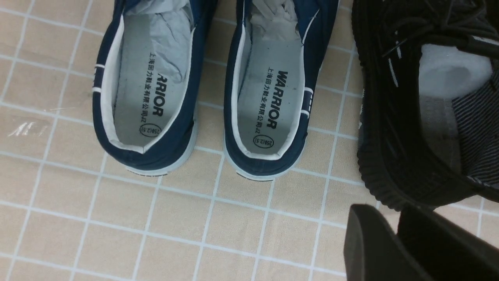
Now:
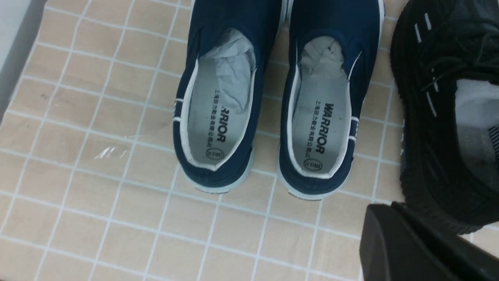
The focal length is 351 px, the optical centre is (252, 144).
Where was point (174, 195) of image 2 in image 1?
[105, 179]
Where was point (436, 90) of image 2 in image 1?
[399, 56]
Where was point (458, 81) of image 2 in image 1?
[423, 46]
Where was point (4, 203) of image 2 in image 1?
out of view
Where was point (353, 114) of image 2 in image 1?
[306, 85]
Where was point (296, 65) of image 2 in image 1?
[242, 25]
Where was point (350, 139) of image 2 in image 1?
[302, 113]
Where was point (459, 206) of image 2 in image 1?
[419, 186]
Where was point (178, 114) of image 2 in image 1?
[99, 84]
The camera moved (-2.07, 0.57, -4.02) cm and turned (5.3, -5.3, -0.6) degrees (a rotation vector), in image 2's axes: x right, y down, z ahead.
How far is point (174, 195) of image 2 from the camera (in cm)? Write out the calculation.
In image 1: (105, 179)
Lens distortion: small
Corrected for the turn = (105, 179) rotated by (-5.3, 5.3, 0.6) degrees = (140, 209)
Parallax in x = 140 − 174 = -34 px
Pixels from centre = 140 − 252 = -112 px
Depth = (focal length × move right − pixels from centre × move ahead) / parallax = (351 × (-2.07) − (-112) × (-4.02)) / (-34) = (-726.57 − 450.24) / (-34) = -1176.81 / (-34) = 34.6 cm
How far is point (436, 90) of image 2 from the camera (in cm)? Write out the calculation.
In image 1: (399, 56)
Lens distortion: small
Corrected for the turn = (399, 56) rotated by (-5.3, 5.3, 0.6) degrees = (436, 88)
Parallax in y = 88 − 90 = -2 px, too small to triangulate
Depth by eye ≈ 29.3 cm
